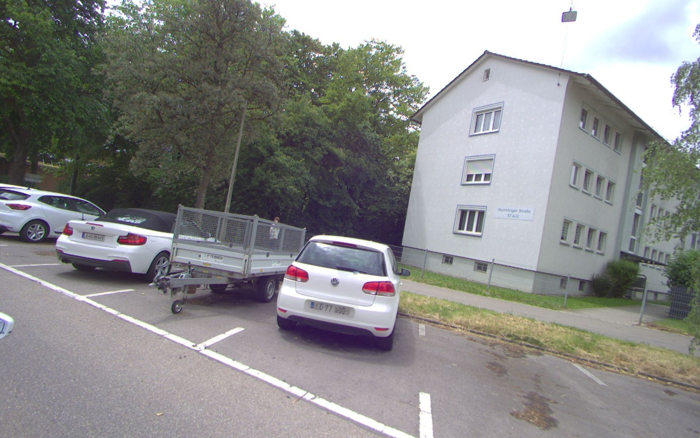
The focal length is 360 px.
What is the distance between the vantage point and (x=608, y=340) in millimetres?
7402

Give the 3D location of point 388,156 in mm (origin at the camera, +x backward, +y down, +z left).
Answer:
(-23064, -4453, -2390)

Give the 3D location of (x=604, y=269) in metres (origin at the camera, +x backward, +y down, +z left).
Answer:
(-19.28, 2.11, -13.56)

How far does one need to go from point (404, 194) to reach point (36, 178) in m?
34.6

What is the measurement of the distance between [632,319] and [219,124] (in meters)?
15.2

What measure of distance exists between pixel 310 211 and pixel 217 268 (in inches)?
620

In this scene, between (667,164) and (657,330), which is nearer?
(667,164)

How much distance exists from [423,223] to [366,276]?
695 inches

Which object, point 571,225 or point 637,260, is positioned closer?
point 571,225

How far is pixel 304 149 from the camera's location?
2028cm

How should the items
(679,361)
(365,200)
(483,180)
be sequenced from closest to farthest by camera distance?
(679,361) < (483,180) < (365,200)

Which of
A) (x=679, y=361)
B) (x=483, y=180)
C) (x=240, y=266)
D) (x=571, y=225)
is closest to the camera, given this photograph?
(x=240, y=266)

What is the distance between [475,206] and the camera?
18.9 meters

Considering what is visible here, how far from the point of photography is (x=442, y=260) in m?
20.3

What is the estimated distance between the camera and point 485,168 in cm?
1890

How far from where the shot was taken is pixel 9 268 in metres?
6.66

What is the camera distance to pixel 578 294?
1804 centimetres

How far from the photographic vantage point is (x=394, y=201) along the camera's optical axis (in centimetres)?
2499

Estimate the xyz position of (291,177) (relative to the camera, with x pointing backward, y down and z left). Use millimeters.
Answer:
(-17752, -2434, 2963)

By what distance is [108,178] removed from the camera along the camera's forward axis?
97.0ft

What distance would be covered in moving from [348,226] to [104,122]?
14.7 meters

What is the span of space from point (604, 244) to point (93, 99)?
28.5 meters

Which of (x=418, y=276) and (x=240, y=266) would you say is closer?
(x=240, y=266)
